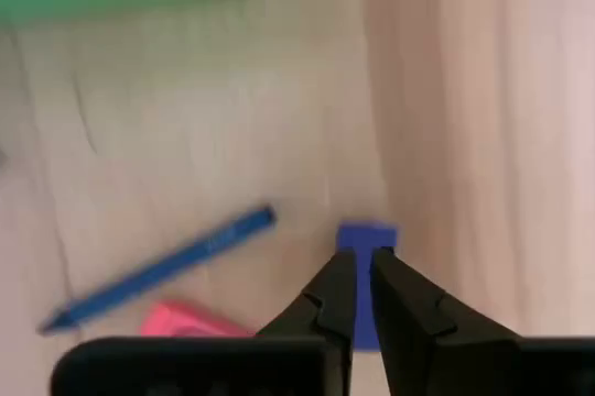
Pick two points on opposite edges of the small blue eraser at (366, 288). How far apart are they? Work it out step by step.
Physical span ≈ 5.0 cm
Edges: (366, 223), (366, 350)
Span in pixels = 350 − 223 = 127 px
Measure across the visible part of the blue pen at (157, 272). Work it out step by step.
Physical span ≈ 9.5 cm
Edges: (41, 332), (273, 213)
Span in pixels = √((273 − 41)² + (332 − 213)²) = 261 px
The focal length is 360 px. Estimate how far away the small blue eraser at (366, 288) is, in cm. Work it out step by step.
Distance = focal length × physical span / span in pixels = 360 × 5.0 / 127 = 14.2 cm
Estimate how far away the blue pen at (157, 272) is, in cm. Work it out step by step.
Distance = focal length × physical span / span in pixels = 360 × 9.5 / 261 = 13.1 cm
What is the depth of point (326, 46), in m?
0.13
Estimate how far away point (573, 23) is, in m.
0.14
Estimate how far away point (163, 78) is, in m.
0.12
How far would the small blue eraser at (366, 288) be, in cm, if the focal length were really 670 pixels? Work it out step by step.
Distance = focal length × physical span / span in pixels = 670 × 5.0 / 127 = 26.4 cm
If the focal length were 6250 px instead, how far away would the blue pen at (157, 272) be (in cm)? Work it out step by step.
Distance = focal length × physical span / span in pixels = 6250 × 9.5 / 261 = 227.5 cm
